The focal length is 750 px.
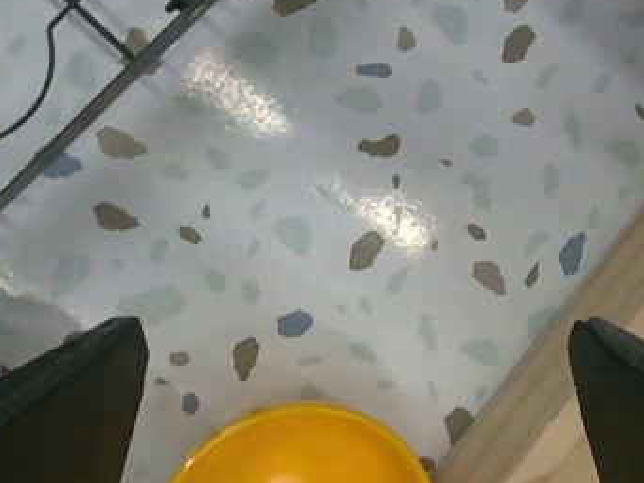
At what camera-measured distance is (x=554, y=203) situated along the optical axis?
0.351 meters

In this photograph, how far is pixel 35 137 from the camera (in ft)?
1.013

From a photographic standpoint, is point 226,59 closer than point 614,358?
No

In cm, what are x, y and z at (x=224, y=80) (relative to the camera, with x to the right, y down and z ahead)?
(-4.1, -6.8, 31.9)

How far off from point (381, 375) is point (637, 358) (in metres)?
0.234

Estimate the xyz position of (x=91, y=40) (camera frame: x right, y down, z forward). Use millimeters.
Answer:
(-94, -82, 309)

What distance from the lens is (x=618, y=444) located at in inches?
4.75

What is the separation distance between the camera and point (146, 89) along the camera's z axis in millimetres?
314

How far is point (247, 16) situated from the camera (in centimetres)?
31.8

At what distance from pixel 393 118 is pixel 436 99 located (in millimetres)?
22

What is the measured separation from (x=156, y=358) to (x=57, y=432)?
8.57 inches

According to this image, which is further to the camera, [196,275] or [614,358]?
[196,275]

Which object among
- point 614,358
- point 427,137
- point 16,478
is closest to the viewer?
point 16,478

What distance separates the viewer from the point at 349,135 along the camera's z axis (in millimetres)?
331

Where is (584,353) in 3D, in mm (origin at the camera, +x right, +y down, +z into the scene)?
(50, 21, 140)

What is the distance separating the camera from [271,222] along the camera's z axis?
328mm

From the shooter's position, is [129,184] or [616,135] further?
[616,135]

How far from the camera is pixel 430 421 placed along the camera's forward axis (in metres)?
0.350

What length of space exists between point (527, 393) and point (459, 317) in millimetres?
46

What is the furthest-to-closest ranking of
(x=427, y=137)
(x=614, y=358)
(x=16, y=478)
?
(x=427, y=137) > (x=614, y=358) > (x=16, y=478)

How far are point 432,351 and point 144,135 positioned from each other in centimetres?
16.1

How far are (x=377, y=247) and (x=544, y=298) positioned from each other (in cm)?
8.7

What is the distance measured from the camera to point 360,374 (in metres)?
0.341
